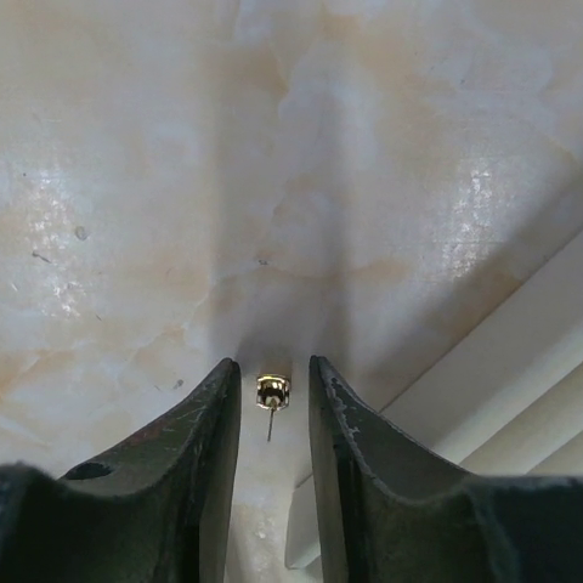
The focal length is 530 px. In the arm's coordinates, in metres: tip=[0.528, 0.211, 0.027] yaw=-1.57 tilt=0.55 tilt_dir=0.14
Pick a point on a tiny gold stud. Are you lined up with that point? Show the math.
Tiny gold stud: pixel (272, 390)
Going straight down, the gripper lands at: (275, 363)
Gap right in the picture ≈ 0.000 m
Gap up in the picture ≈ -0.008 m
Picture right, in the arm's axes = (cos(yaw), sin(yaw)) = (cos(-1.57), sin(-1.57)) = (0.001, -1.000)
Picture up, in the arm's axes = (-sin(yaw), cos(yaw)) = (1.000, 0.001)
Move = gap right * picture right + gap up * picture up = 0.000 * (0.001, -1.000) + (-0.008) * (1.000, 0.001) = (-0.008, 0.000) m
Goal = tip + move = (0.528, 0.211) + (-0.008, 0.000) = (0.520, 0.211) m
Length of the move = sqrt((-0.008)^2 + 0.000^2) = 0.008 m
Lined up (within 0.02 m)? 0.008 < 0.02, so yes
